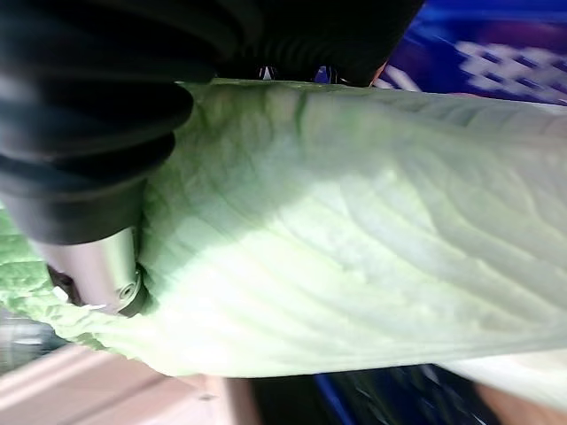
### distance from camera to point [347, 289]?
A) 0.096 m
B) 0.048 m
C) 0.189 m
A

### What distance is point [397, 194] from the camera at?
A) 0.014 m
B) 0.026 m
C) 0.048 m
D) 0.086 m
D

### Depth reading at point [499, 301]?
A) 0.192 m
B) 0.094 m
C) 0.391 m
D) 0.796 m
B

### Is point [413, 266] nearer than 0.15 m to the camera or not?
A) No
B) Yes
B

### What is the distance between the camera and point [359, 348]?
A) 0.304 m
B) 0.176 m
C) 0.102 m
C

### Which is further off, point [328, 92] or point [111, 73]?
A) point [328, 92]
B) point [111, 73]
A

### In the actual world, point [413, 266] is how far from point [328, 92]?
A) 0.010 m
B) 0.064 m
C) 0.034 m
D) 0.018 m
B

